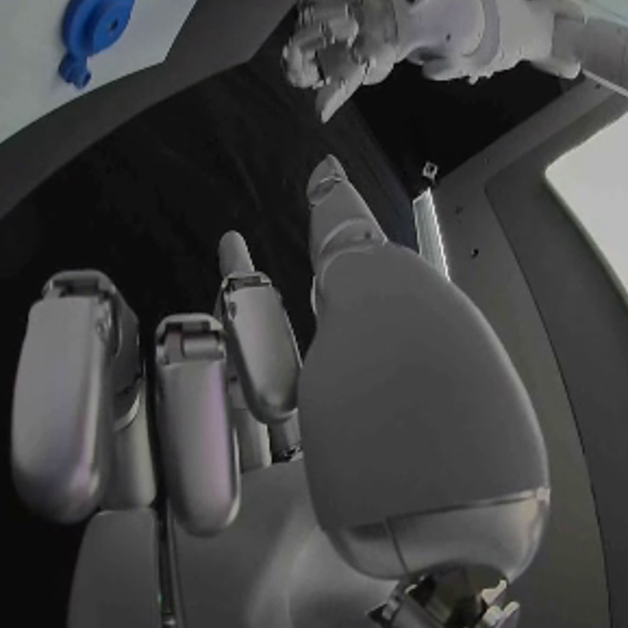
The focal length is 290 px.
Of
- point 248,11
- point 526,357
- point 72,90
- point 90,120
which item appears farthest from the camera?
point 526,357

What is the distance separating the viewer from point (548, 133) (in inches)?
76.89

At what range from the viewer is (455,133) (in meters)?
2.62

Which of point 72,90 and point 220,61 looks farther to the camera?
point 220,61

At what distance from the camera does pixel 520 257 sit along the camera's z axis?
5.700 ft

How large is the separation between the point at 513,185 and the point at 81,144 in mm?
2776

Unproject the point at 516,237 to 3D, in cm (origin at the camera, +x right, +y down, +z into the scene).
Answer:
(149.6, -42.9, 183.6)

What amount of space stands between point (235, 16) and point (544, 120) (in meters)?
3.11

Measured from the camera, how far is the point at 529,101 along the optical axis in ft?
7.16

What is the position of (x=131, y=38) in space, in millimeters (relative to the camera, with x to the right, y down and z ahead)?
(-167, -197, 187)

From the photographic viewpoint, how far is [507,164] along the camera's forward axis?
7.346ft

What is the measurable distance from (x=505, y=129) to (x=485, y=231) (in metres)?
1.20

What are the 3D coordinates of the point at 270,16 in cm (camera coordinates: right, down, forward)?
(-9.1, -48.9, 47.6)

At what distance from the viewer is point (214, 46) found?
0.38 metres

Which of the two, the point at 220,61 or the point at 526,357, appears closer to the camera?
the point at 220,61

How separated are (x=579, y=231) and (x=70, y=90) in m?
2.33

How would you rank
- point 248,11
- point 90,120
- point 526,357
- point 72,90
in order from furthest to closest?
point 526,357 → point 248,11 → point 90,120 → point 72,90

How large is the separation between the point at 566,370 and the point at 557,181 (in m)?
1.26

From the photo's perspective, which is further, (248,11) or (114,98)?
(248,11)

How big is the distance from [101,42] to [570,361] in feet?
6.14

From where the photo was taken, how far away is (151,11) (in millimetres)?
182

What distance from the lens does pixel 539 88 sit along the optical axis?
2076mm

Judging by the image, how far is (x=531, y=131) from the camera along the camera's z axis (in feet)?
7.06
